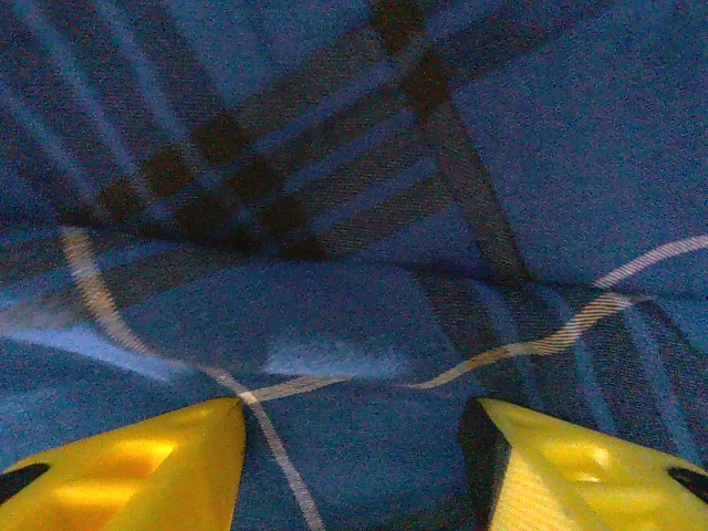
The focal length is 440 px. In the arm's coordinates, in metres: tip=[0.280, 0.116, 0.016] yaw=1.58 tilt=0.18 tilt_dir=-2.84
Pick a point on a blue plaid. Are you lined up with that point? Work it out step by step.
Blue plaid: pixel (332, 166)
Spot straight below the gripper: (358, 420)
Offset right in the picture ≈ -0.005 m
Offset up in the picture ≈ 0.054 m
Picture right, in the arm's axes = (cos(yaw), sin(yaw)) = (cos(1.58), sin(1.58)) = (-0.009, 1.000)
Picture up, in the arm's axes = (-sin(yaw), cos(yaw)) = (-1.000, -0.009)
Move = offset right * picture right + offset up * picture up = -0.005 * (-0.009, 1.000) + 0.054 * (-1.000, -0.009) = (-0.054, -0.005) m
Target = tip + move = (0.280, 0.116) + (-0.054, -0.005) = (0.226, 0.111) m
Distance to move = sqrt((-0.054)^2 + (-0.005)^2) = 0.054 m
Lined up (within 0.02 m)? 0.054 >= 0.02, so no
